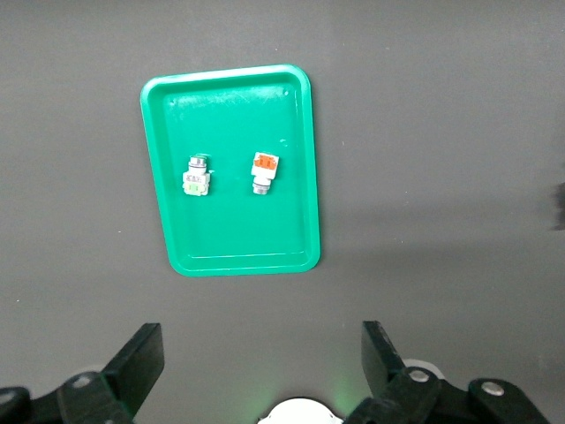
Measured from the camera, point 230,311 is 64.7 cm away.
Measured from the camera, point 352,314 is 62.9 cm away.
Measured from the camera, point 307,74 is 52.6 cm away.
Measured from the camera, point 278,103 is 53.9 cm away.
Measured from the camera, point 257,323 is 65.0 cm away.
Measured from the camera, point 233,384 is 69.3 cm away.
